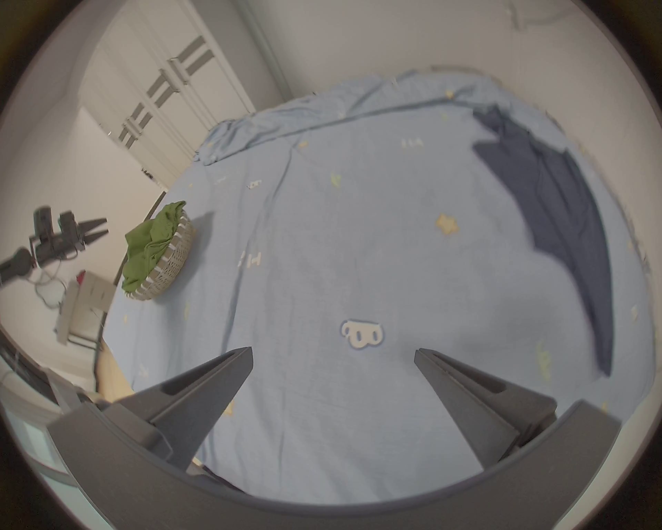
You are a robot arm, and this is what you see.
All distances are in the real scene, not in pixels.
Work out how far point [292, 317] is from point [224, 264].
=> 0.197 metres
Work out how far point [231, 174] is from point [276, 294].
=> 0.512 metres
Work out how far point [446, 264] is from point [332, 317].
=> 0.165 metres
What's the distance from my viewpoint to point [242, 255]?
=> 0.318 metres
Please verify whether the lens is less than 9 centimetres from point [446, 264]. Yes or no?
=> No
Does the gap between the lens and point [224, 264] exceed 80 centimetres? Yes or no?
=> No
